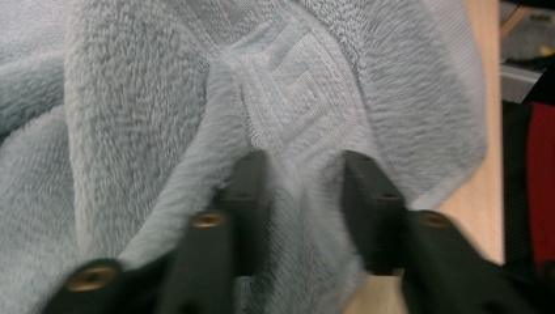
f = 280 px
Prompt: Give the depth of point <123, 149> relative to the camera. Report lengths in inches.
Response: I'd say 3.7 in.

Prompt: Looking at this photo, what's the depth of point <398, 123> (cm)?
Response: 12.1 cm.

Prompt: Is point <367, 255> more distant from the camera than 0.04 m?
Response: yes

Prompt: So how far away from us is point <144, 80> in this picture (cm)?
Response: About 10.1 cm from the camera.

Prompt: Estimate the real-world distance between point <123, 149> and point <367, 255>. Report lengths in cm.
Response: Roughly 8.3 cm.

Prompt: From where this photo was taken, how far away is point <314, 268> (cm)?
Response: I'd estimate 8.7 cm.

